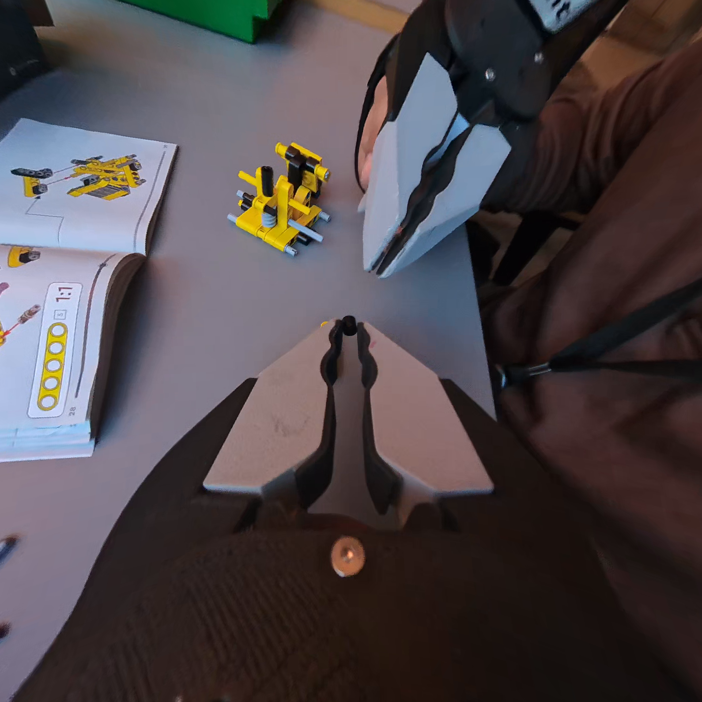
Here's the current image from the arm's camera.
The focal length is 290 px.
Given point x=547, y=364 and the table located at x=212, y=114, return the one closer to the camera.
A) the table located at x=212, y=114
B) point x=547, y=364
B) point x=547, y=364
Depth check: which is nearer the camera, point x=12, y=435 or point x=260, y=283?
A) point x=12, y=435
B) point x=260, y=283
A) point x=12, y=435
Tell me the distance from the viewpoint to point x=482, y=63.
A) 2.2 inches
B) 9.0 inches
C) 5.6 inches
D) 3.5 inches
C) 5.6 inches
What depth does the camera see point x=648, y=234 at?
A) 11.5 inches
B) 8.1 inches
B) 8.1 inches
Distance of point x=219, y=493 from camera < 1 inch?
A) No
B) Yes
A) No
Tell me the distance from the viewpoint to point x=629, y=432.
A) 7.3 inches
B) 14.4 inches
A) 7.3 inches
